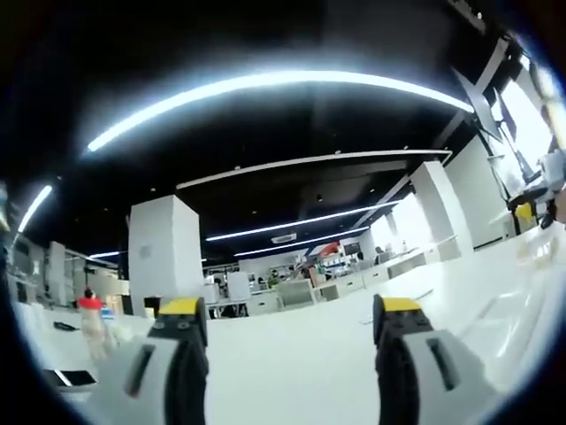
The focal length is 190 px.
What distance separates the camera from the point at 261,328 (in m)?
0.640

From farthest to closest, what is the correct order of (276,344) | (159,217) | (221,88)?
(159,217)
(221,88)
(276,344)

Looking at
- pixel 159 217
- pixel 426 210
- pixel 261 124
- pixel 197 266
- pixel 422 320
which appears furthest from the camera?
pixel 426 210

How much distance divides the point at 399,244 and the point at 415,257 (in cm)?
272.2

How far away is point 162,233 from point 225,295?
1352 mm

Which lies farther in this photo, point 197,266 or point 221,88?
point 197,266

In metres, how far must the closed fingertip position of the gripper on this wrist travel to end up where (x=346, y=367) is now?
0.259

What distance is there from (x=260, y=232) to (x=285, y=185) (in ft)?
6.050

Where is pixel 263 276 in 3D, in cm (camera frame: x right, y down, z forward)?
(-63.2, 173.4, 474.3)

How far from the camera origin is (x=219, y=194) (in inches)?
125.79

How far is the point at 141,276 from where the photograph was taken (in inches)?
82.83

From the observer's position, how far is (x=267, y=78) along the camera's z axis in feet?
4.615

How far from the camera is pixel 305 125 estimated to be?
91.02 inches

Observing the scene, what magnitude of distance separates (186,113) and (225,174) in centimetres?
107.8

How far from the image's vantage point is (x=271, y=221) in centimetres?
463.0

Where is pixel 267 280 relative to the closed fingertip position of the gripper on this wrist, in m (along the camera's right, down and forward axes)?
(-0.533, 1.768, 4.578)

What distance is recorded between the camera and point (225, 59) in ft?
4.070

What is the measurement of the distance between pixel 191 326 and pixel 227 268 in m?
5.441

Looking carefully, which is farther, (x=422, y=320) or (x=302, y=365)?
(x=302, y=365)

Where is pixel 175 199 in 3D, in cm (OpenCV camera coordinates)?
(-186.1, -19.8, 269.3)

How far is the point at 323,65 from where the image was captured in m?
1.498

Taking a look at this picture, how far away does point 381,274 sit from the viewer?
7.440 ft

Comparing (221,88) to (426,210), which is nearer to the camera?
(221,88)

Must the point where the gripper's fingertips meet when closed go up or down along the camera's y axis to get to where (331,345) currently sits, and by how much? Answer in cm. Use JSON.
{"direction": "down", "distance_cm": 26.0}

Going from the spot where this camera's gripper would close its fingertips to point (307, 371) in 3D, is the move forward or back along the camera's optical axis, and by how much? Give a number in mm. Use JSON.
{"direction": "forward", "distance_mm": 119}

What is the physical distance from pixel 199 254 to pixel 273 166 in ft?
6.952

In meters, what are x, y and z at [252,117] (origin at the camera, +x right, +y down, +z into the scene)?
(-0.423, -1.132, 2.014)
